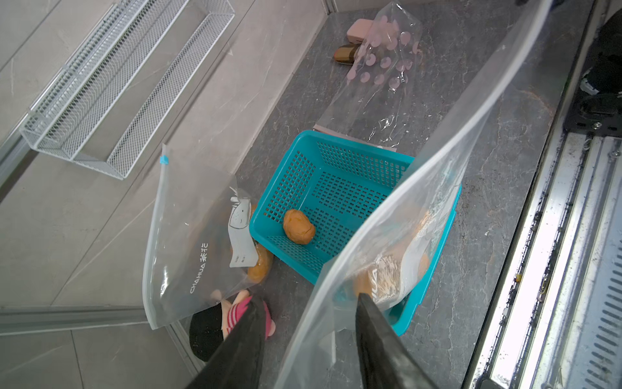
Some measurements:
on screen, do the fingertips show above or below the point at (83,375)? above
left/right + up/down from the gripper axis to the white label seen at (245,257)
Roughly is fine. left: 0.13 meters, down: 0.22 meters
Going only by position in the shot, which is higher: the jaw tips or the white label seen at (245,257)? the white label seen at (245,257)
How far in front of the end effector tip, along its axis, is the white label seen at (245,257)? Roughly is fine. 0.26 meters
